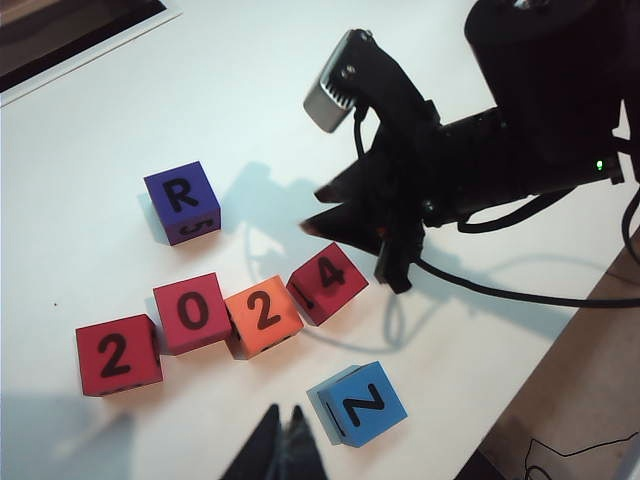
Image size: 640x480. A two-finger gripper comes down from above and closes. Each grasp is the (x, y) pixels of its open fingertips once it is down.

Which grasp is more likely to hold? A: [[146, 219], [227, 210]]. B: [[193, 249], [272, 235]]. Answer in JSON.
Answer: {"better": "A", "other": "misses"}

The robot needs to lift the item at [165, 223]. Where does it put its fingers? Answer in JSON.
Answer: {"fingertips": [[145, 220], [222, 194]]}

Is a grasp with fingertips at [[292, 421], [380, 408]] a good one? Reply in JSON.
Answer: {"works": false, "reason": "finger_hits_object"}

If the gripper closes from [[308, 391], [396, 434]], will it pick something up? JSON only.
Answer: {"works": true}

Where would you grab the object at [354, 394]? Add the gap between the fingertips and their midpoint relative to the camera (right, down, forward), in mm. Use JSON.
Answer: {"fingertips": [[329, 361], [377, 453]], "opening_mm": 86, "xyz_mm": [21, 144, 398]}

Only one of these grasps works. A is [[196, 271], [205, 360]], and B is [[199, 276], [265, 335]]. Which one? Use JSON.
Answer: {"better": "A", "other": "finger_hits_object"}

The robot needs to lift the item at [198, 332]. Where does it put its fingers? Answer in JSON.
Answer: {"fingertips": [[218, 272], [244, 369]]}

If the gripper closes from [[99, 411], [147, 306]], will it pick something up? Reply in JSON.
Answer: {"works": true}

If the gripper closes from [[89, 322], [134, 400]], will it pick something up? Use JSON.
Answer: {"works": true}

